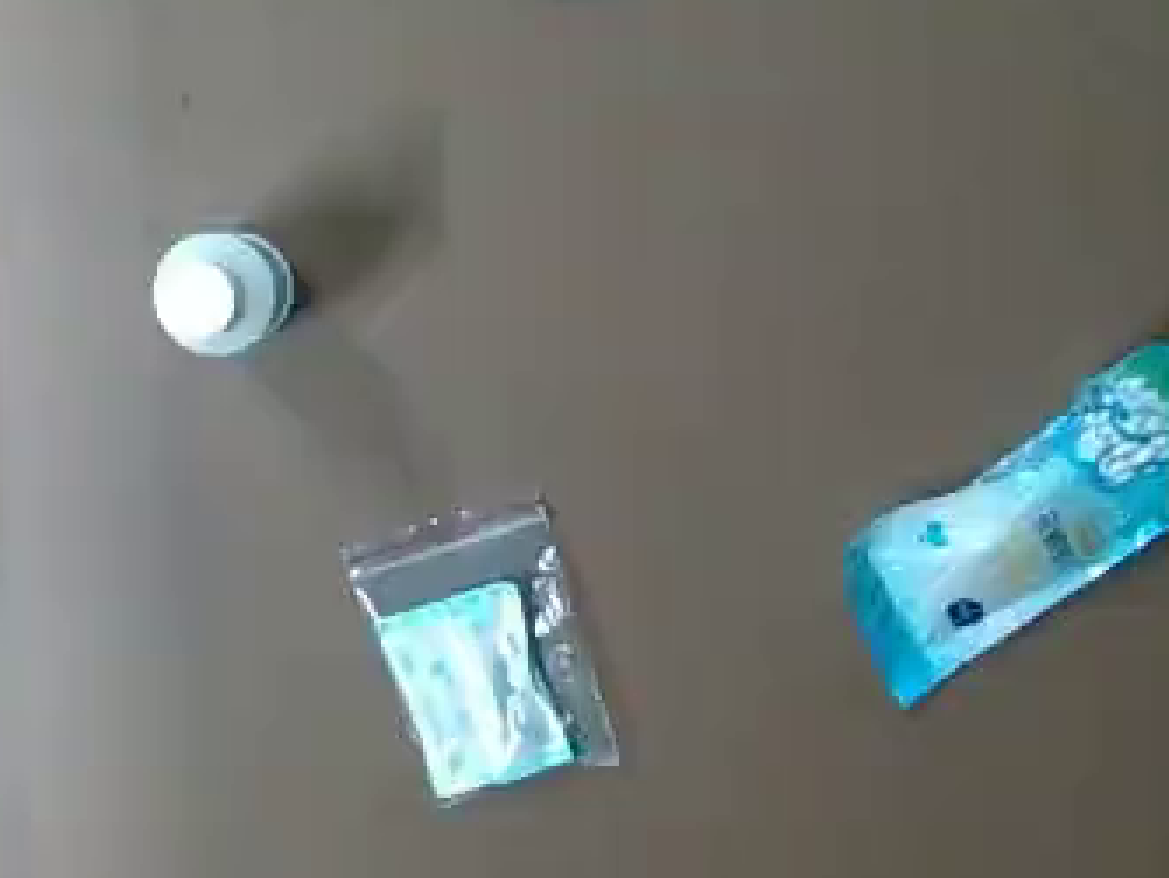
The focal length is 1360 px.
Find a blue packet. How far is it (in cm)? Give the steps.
Pixel: (950, 575)
Edge pixels: (1002, 462), (1079, 587)
Size in the image = √((1079 − 1002)² + (587 − 462)²) = 147 px
Real size ≈ 6.5 cm
Depth = focal length × real size ÷ size in the image = 1360 × 6.5 ÷ 147 = 60.1 cm
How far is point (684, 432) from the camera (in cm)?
57.6
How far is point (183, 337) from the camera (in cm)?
48.6
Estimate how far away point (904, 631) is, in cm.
58.9
